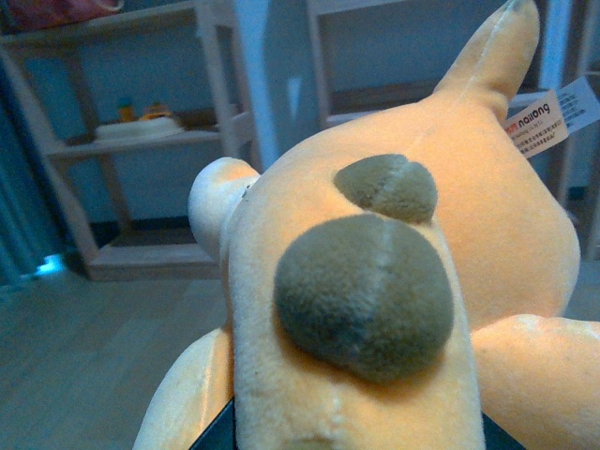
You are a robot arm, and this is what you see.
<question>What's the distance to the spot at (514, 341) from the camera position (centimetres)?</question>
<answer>10.5 centimetres</answer>
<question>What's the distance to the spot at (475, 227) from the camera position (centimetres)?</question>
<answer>11.7 centimetres</answer>
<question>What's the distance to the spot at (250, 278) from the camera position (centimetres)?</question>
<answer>7.1 centimetres</answer>
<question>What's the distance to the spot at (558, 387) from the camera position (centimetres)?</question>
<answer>9.4 centimetres</answer>
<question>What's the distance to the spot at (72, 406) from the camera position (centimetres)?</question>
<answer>80.9 centimetres</answer>
